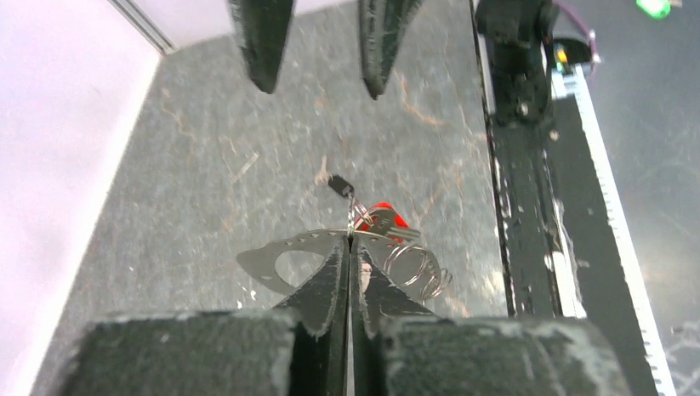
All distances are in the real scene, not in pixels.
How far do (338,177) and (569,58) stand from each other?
371 millimetres

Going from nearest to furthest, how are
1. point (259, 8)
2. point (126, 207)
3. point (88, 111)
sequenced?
1. point (259, 8)
2. point (126, 207)
3. point (88, 111)

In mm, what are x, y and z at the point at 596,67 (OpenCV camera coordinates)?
(337, -178, 492)

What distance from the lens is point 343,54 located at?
67.3cm

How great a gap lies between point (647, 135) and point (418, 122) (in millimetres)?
284

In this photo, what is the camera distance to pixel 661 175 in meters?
0.406

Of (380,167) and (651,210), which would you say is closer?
(651,210)

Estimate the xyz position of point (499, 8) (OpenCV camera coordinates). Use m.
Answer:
(0.175, -0.221, 0.423)

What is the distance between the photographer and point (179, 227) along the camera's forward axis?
617 mm

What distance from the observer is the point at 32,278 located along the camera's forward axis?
2.000ft

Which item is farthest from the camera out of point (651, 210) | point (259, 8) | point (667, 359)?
point (651, 210)

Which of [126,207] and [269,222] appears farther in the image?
[126,207]

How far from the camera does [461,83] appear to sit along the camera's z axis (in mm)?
557

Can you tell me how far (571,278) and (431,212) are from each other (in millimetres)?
175

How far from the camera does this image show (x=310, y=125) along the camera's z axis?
2.038 feet

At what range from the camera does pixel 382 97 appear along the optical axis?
1.953 feet

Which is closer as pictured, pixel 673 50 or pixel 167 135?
pixel 673 50

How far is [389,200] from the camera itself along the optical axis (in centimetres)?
50.8

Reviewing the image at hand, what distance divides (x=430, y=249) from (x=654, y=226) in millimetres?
240

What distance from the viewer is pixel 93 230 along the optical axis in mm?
686

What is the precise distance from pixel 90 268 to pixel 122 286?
9.3cm

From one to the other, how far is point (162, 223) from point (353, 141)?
359 mm

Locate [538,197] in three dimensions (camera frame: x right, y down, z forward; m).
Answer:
(0.230, -0.001, 0.442)
